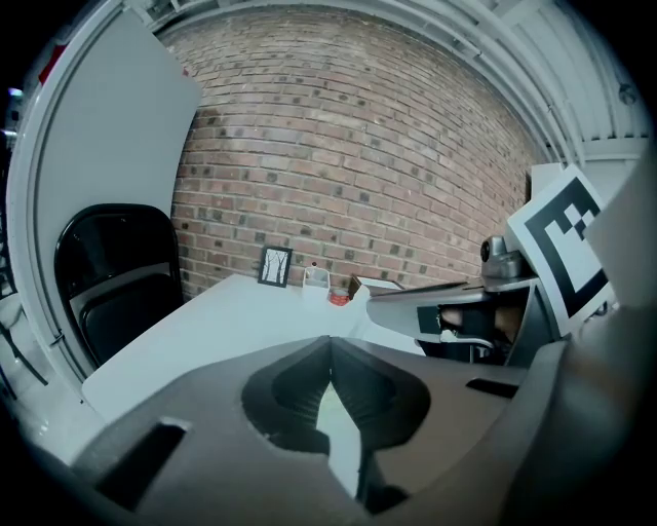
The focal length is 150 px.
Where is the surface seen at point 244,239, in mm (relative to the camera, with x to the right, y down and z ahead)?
(-331, -82, 568)

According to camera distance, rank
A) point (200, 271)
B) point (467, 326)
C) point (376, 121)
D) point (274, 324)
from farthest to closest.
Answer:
point (200, 271), point (376, 121), point (274, 324), point (467, 326)

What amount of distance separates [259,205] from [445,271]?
35.74 inches

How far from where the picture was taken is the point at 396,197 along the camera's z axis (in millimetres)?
580

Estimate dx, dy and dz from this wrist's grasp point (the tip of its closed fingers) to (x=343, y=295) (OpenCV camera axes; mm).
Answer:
(45, 69, 427)

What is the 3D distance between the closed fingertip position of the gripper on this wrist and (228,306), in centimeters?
39.6

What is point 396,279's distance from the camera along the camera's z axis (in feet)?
2.18

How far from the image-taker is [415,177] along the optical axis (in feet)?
1.85

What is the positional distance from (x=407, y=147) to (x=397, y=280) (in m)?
0.59

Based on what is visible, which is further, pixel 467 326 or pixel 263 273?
pixel 263 273

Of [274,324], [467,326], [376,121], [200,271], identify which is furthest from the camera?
[200,271]

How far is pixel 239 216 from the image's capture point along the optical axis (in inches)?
21.48

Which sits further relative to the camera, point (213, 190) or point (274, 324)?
point (213, 190)

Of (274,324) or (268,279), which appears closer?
(274,324)

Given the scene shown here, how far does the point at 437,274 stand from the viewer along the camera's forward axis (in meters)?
0.68

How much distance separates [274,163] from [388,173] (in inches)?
17.63

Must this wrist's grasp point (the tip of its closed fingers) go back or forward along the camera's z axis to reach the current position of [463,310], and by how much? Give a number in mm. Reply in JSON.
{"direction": "back", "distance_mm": 36}

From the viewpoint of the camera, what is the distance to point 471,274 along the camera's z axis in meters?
0.71

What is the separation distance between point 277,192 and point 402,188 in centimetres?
50.2

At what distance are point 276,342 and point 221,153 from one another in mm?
712

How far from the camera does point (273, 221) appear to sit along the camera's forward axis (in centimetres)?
56.4

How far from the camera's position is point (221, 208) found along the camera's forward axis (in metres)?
0.53

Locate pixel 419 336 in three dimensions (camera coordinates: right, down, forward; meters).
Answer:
(0.063, 0.053, 0.093)

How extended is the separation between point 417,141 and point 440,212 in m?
0.34

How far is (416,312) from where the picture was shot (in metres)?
0.09

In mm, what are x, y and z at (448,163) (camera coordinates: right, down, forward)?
(570, -462, 558)

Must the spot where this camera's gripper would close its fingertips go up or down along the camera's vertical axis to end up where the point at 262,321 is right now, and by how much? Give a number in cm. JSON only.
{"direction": "down", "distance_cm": 10.1}
